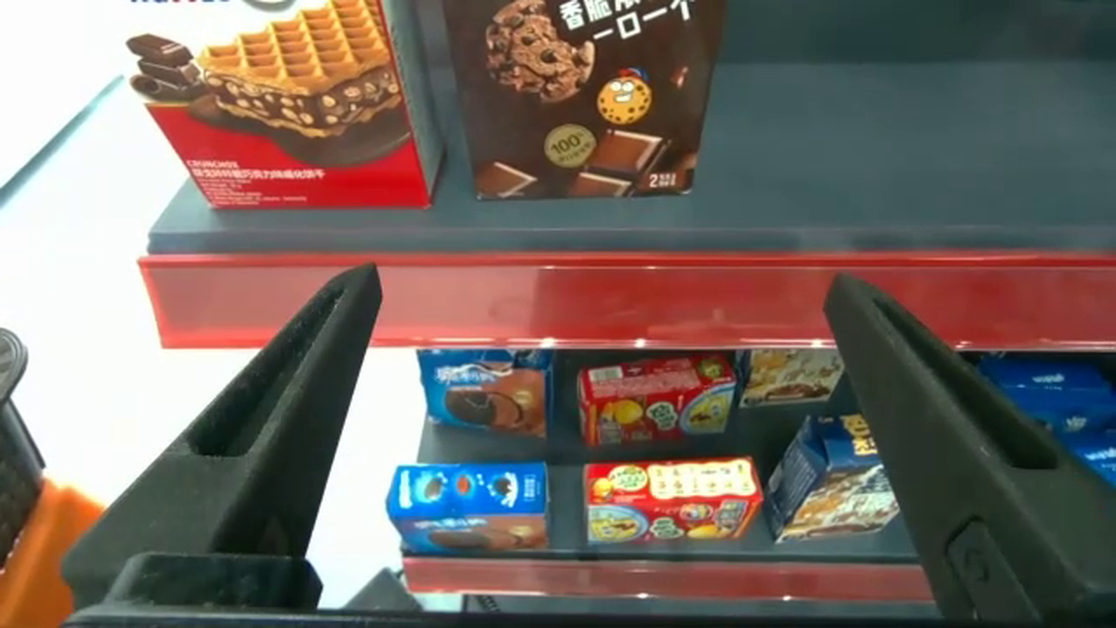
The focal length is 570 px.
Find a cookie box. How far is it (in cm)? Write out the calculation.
Location: (680, 498)
Edges: (589, 504), (761, 496)
Apparent size = √((761 − 589)² + (504 − 496)²) = 172 px
Real size ≈ 14.6 cm
Depth = focal length × real size ÷ apparent size = 570 × 14.6 ÷ 172 = 48.4 cm
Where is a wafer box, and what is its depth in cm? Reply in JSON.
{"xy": [281, 84], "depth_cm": 19.6}
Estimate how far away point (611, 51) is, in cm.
19.1
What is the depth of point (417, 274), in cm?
22.7
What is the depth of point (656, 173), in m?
0.23
